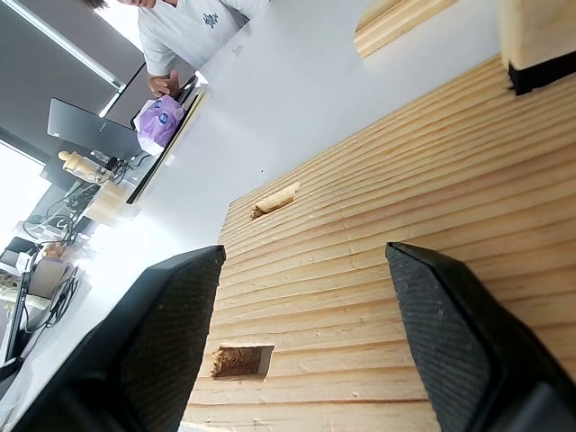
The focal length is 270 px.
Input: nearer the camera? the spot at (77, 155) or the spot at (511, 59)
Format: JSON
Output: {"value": "spot at (511, 59)"}
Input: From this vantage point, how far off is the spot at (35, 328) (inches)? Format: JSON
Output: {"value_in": 21.6}
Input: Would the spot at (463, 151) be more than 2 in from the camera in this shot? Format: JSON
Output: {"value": true}
